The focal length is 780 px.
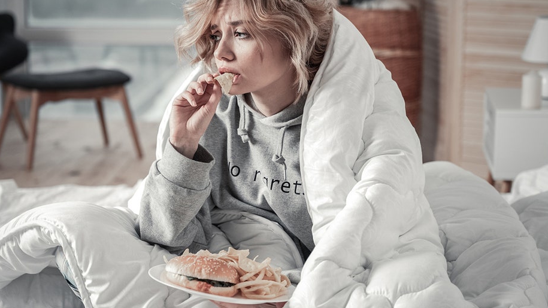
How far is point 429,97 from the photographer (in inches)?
155

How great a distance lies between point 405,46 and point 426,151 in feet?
1.99

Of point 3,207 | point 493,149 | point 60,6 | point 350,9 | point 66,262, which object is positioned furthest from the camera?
point 60,6

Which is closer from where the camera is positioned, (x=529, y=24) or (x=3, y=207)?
(x=3, y=207)

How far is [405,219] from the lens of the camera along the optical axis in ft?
4.63

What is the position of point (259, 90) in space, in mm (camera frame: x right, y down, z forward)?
(-28, -126, 1543)

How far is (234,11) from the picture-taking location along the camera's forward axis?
146cm

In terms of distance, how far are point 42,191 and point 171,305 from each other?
1.18m

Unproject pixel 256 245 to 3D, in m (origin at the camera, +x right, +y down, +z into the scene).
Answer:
(-0.04, 0.18, 1.57)

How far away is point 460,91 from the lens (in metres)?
3.40

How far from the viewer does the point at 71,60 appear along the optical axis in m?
4.93

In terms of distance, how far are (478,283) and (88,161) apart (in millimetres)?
2708

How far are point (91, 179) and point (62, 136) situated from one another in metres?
0.95

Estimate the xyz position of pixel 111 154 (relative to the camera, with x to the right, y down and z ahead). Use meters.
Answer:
(-0.82, 0.00, 3.94)

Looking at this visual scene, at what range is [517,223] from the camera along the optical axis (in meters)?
1.65

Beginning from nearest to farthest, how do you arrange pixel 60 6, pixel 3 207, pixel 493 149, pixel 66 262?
pixel 66 262 < pixel 3 207 < pixel 493 149 < pixel 60 6

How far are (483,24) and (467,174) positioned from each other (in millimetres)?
1533

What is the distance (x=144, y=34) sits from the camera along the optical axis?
4.82m

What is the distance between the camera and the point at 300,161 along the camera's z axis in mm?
1469

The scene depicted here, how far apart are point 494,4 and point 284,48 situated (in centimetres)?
204

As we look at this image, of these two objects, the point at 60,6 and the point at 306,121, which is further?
the point at 60,6

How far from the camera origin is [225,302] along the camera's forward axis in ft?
4.24

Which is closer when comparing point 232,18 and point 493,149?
point 232,18
